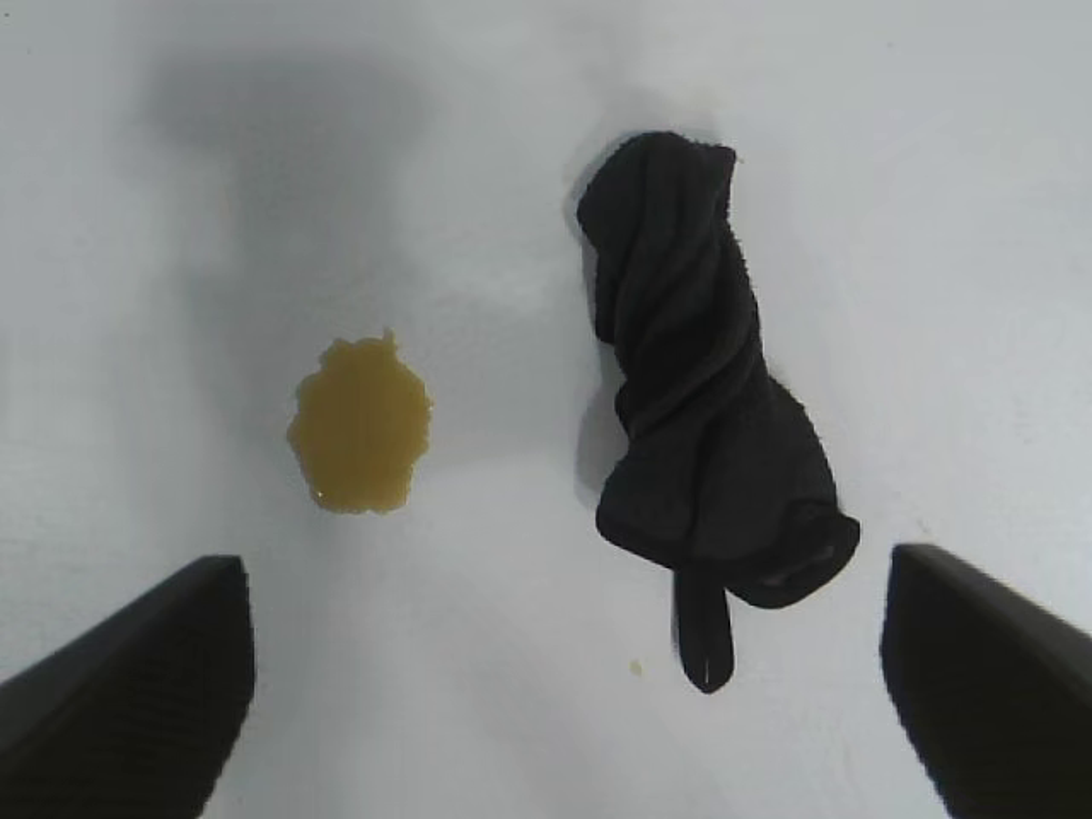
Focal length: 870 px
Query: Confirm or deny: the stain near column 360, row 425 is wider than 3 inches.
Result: no
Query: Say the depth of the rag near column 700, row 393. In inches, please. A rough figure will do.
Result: 9 inches
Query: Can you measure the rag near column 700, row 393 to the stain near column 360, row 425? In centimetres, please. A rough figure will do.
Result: 12 centimetres
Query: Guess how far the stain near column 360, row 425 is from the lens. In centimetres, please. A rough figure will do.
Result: 29 centimetres
